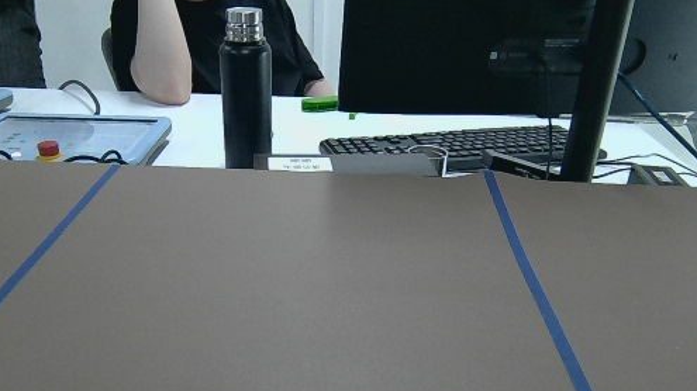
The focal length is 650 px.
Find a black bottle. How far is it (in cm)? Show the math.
Pixel: (245, 59)
Endpoints: (221, 87), (271, 87)
Size in the image = 271 - 221 = 50 px
Actual size ~ 6.8 cm
Distance from the camera = focal length * actual size / size in the image = 650 * 6.8 / 50 = 88.4 cm
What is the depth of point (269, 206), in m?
0.621
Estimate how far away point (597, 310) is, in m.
0.474
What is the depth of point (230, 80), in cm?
88.5
